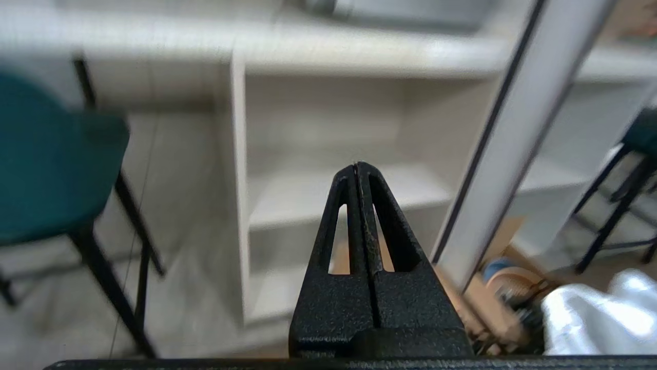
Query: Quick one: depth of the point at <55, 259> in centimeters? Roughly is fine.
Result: The point at <55, 259> sits about 115 centimeters away.
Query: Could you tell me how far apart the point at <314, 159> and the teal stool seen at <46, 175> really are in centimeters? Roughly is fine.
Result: Around 63 centimeters.
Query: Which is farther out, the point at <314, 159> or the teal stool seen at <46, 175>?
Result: The point at <314, 159> is deeper.
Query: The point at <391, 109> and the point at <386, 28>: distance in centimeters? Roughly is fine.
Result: 42 centimeters
